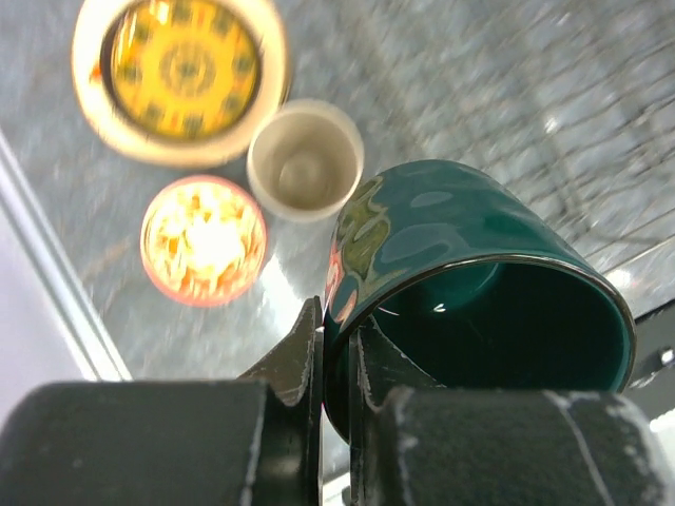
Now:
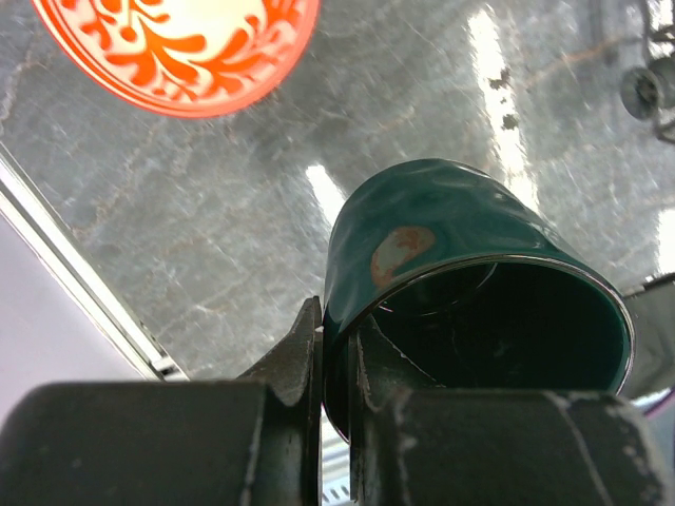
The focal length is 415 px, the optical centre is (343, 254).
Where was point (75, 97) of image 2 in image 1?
[144, 296]
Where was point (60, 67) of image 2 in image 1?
[139, 282]
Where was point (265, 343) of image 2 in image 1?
hidden
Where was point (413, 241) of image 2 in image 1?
moved
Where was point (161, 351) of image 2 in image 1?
hidden
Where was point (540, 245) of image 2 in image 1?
on the gripper
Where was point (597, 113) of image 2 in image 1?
hidden
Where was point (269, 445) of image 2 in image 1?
on the gripper
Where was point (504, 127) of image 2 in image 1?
hidden
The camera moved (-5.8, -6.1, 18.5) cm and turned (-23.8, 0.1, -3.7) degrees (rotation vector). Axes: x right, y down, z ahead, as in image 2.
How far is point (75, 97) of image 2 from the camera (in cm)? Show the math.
Match in image 1: (144, 296)
Lens distortion: small
Without the rotation = (144, 296) rotated by (23.8, -0.1, 3.7) degrees = (136, 105)
Shift in x = 136 - 75 = 61 px
Pixels from centre = 136 - 343 = -207 px
Depth = (focal length × move right - pixels from centre × move ahead) / shift = (415 × (-5.8) - (-207) × 18.5) / 61 = (-2407 - (-3829.5)) / 61 = 1422.5 / 61 = 23.3 cm
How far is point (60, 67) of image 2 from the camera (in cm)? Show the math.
Match in image 1: (139, 282)
Lens distortion: small
Without the rotation = (139, 282) rotated by (23.8, -0.1, 3.7) degrees = (128, 89)
Shift in x = 128 - 60 = 68 px
Pixels from centre = 128 - 343 = -215 px
Depth = (focal length × move right - pixels from centre × move ahead) / shift = (415 × (-5.8) - (-215) × 18.5) / 68 = (-2407 - (-3977.5)) / 68 = 1570.5 / 68 = 23.1 cm
